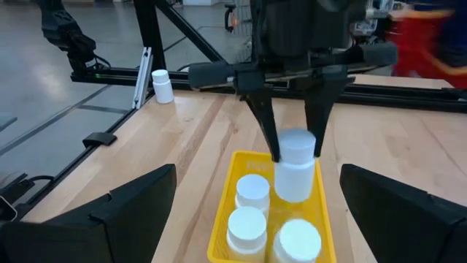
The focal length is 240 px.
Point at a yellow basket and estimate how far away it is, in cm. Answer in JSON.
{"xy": [250, 161], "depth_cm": 32.0}
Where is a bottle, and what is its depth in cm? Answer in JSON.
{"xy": [246, 234], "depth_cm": 21.0}
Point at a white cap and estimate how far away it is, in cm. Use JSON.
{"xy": [297, 242], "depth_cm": 20.4}
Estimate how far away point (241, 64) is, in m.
0.206
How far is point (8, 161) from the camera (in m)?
1.607
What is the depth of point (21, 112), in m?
2.136
